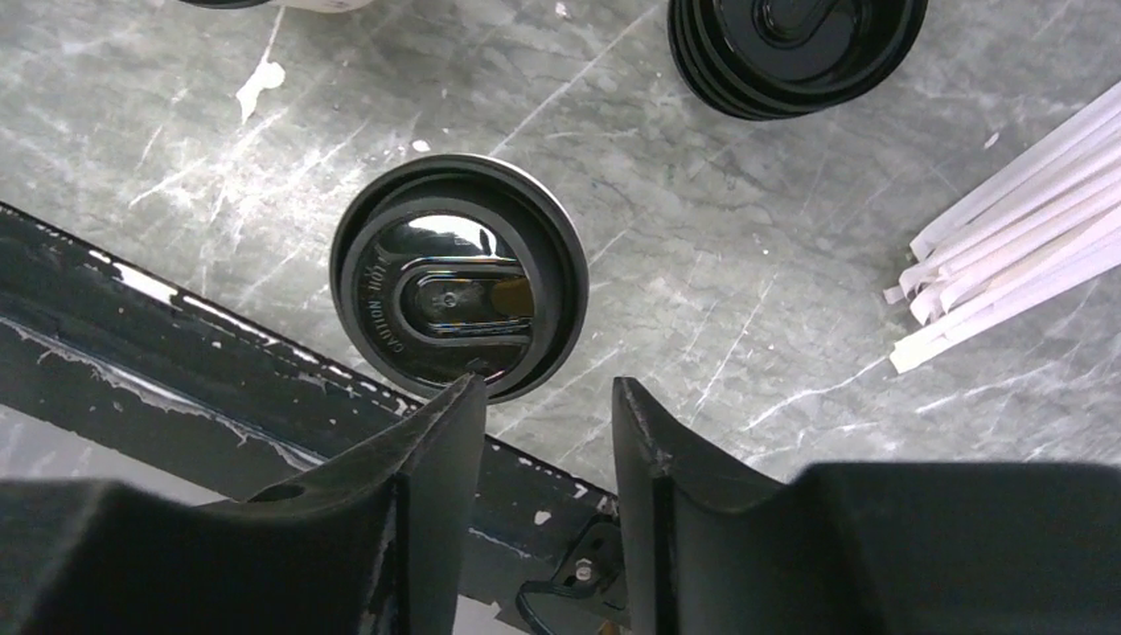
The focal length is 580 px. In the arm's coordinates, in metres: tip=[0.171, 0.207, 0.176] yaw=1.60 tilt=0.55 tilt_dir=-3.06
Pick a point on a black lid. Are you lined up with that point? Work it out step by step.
Black lid: pixel (456, 254)
Where the gripper would land: (558, 332)
Gap right in the image ~ -0.031 m
Gap up in the image ~ 0.026 m
Image right, in the arm's axes = (cos(yaw), sin(yaw)) = (cos(1.60), sin(1.60)) = (-0.029, 1.000)
Image up, in the arm's axes = (-sin(yaw), cos(yaw)) = (-1.000, -0.029)
Move = gap right * image right + gap up * image up = -0.031 * (-0.029, 1.000) + 0.026 * (-1.000, -0.029) = (-0.025, -0.032) m
New position = tip + move = (0.171, 0.207) + (-0.025, -0.032) = (0.146, 0.175) m
Length of the move = sqrt((-0.025)**2 + (-0.032)**2) = 0.041 m
Lined up (within 0.02 m)? 0.041 >= 0.02, so no
